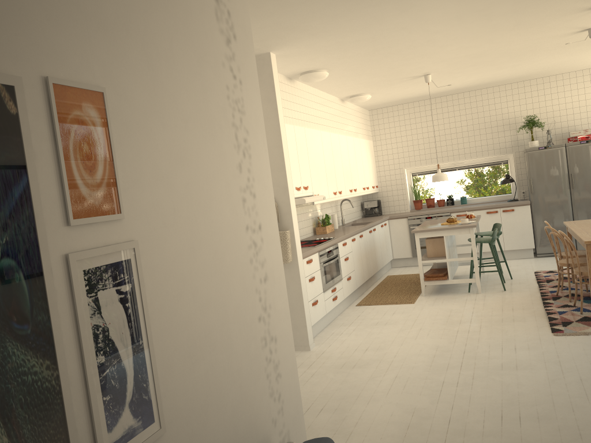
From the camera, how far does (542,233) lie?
816cm

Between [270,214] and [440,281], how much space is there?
16.9ft

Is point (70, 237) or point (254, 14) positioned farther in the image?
point (254, 14)

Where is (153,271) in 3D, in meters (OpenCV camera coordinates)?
(-0.33, 0.13, 1.21)

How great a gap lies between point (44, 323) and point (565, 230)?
28.0 ft

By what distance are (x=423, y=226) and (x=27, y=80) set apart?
6.47 m

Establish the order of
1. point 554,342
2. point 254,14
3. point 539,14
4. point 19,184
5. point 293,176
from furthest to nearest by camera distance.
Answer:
point 293,176, point 539,14, point 554,342, point 254,14, point 19,184

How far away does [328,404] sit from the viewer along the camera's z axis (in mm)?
3688

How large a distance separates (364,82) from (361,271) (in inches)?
102

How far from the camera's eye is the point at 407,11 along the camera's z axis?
4207 mm

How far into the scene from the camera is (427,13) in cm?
434

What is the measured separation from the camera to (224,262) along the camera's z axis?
1503 millimetres

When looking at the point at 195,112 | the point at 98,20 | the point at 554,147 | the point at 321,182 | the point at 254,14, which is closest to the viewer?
the point at 98,20

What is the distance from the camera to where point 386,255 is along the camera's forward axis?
28.3 ft

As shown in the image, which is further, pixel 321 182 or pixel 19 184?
pixel 321 182

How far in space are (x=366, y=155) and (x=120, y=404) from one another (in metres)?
8.22

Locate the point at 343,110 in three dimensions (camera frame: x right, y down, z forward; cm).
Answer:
(74, -167, 797)

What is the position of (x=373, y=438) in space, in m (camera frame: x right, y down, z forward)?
(0.47, 1.34, 3.11)

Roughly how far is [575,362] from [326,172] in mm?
3883

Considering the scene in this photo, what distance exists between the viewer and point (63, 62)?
1.02m

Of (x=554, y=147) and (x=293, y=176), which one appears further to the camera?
(x=554, y=147)

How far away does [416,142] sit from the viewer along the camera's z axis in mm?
9271

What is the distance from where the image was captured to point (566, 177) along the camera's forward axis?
313 inches
